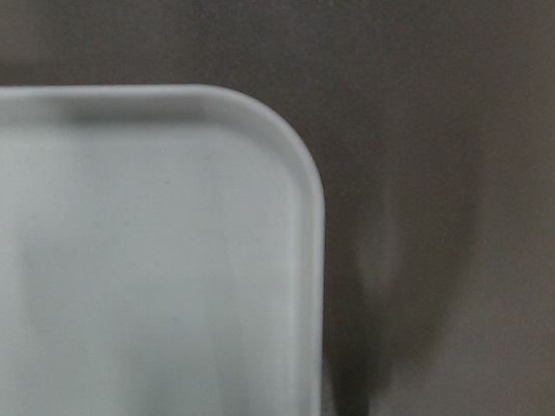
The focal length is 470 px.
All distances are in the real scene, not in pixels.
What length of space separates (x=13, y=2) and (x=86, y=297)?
0.09m

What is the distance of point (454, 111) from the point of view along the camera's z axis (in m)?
0.14

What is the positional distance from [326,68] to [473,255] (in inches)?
2.94

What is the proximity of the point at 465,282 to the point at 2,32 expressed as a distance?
0.518 feet

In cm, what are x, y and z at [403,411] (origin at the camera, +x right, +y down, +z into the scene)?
(4.3, 6.9, 16.0)

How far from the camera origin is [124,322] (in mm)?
145

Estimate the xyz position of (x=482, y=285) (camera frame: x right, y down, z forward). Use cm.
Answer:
(6.6, 2.5, 15.3)

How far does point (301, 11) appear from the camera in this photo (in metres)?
0.13

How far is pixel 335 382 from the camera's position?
6.17 inches

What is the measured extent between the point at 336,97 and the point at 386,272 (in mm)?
57

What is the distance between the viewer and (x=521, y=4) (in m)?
0.14

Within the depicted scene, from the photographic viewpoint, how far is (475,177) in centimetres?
14.6

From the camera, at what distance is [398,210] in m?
0.15

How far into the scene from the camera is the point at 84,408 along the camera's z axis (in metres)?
0.15

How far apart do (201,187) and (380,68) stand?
0.208 feet

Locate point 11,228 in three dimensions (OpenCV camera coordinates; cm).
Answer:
(-8.0, 0.6, 14.0)

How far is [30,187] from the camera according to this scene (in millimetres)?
138

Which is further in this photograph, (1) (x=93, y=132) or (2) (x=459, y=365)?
(2) (x=459, y=365)

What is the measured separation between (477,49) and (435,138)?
0.092 feet

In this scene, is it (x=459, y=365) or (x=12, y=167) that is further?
(x=459, y=365)
